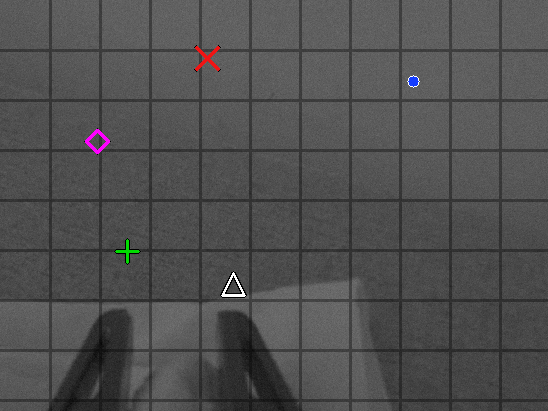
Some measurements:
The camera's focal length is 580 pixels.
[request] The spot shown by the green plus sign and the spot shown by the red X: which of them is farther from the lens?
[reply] the spot shown by the red X
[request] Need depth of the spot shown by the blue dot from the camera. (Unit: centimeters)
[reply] 27.9 centimetres
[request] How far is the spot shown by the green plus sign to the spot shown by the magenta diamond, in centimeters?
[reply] 5.5 centimetres
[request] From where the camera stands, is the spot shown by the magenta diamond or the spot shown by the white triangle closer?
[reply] the spot shown by the white triangle
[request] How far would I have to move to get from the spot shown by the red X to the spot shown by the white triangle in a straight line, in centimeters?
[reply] 16.8 centimetres
